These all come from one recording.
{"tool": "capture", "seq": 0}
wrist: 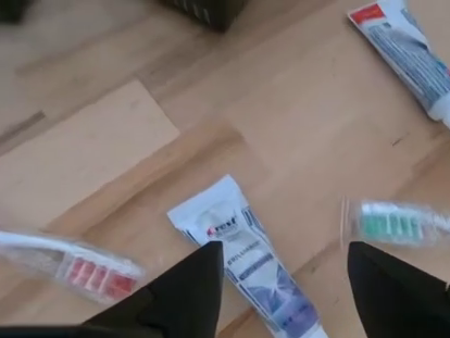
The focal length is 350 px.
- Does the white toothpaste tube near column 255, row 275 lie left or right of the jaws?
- left
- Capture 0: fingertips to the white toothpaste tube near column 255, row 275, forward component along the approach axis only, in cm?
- 3.9 cm
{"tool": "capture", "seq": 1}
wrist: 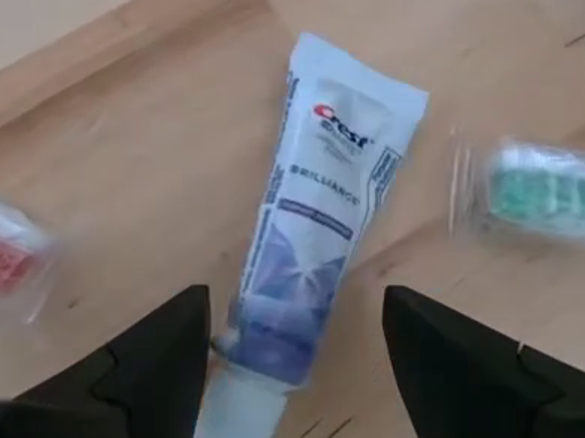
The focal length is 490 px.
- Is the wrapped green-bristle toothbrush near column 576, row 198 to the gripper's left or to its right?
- right
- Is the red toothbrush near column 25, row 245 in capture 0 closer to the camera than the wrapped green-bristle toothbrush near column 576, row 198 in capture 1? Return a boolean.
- false
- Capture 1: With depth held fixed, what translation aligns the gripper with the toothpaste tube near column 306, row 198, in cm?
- 0.1 cm right, 2.4 cm up
